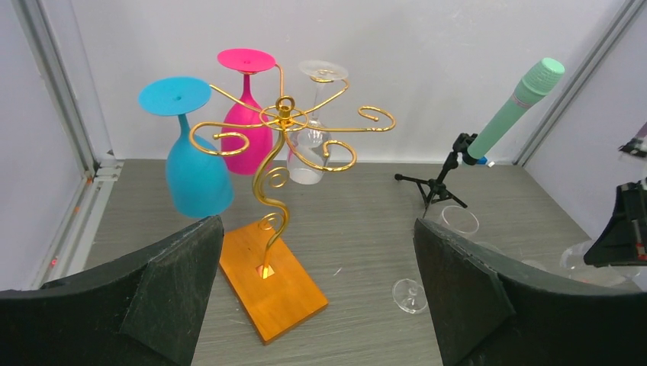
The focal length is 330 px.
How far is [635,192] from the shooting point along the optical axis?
0.404 meters

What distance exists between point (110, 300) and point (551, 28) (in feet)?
3.220

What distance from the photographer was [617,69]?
2.579 ft

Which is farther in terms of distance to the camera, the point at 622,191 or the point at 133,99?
the point at 133,99

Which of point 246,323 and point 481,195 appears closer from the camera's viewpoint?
point 246,323

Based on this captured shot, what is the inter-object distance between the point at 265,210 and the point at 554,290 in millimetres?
651

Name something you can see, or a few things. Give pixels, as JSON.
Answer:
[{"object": "blue glass", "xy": [194, 171]}, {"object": "pink glass", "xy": [251, 133]}, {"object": "clear glass", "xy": [309, 156]}]

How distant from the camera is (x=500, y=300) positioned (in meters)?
0.078

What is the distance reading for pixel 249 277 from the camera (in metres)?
0.551

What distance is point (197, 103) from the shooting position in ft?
1.147

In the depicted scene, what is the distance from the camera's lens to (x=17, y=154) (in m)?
0.506

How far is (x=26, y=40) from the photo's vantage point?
525mm

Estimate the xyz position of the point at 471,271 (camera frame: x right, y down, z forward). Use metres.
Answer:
(0.042, 0.025, 0.093)

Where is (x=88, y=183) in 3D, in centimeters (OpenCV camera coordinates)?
(-50.8, -0.1, 70.5)

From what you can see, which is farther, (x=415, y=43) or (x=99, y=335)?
(x=415, y=43)

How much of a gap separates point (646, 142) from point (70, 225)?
0.927 m

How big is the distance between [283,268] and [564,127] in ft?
2.862

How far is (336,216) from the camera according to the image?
718 mm
